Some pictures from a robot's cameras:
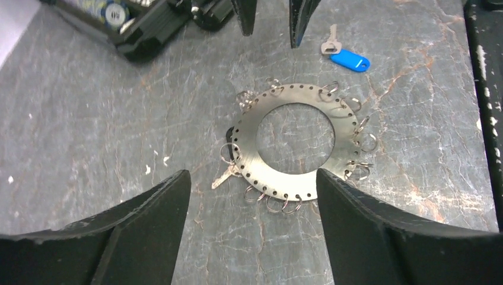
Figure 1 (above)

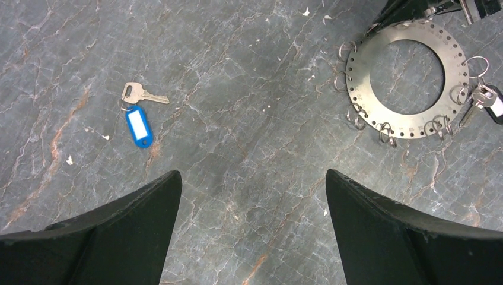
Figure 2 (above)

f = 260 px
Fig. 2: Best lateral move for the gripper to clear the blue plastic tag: right.
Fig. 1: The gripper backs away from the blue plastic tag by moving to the left.
